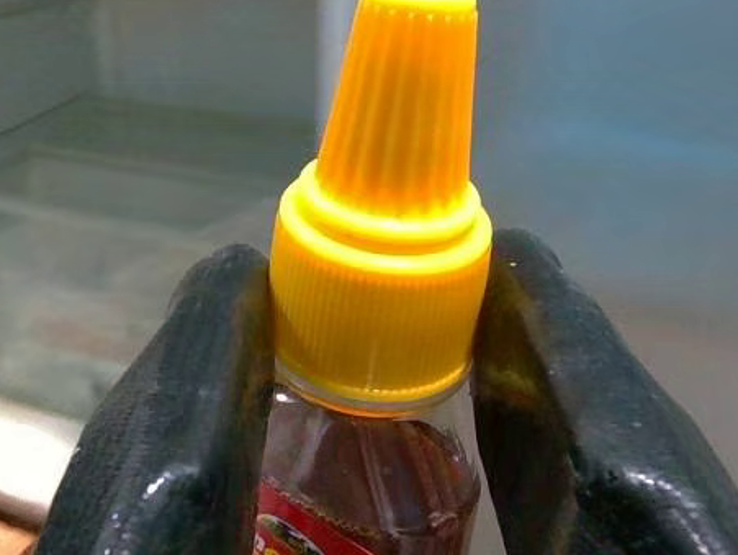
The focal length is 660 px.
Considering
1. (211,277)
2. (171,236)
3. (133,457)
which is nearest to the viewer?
(133,457)

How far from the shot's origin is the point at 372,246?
0.072 m

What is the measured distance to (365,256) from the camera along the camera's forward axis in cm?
7.2

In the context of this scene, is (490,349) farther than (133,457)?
Yes

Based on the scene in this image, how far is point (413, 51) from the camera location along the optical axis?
0.213 feet

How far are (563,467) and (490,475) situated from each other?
2.6 centimetres

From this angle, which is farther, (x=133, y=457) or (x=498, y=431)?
(x=498, y=431)

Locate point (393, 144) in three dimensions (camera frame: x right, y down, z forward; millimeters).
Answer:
(3, -14, 69)

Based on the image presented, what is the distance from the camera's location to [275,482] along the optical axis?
9.1 cm

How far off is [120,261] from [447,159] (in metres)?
0.449

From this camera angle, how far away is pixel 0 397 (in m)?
0.610

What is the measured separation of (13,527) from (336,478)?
60.0cm

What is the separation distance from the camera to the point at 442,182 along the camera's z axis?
0.237 ft

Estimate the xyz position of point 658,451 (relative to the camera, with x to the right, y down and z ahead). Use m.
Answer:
(0.025, 0.015, 0.061)

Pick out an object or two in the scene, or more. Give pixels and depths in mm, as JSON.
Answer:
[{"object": "yellow nozzle cap", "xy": [383, 198], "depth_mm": 72}]

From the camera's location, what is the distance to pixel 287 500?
0.091m

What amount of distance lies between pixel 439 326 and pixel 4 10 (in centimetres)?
62.1

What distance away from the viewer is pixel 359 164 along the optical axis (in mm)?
70
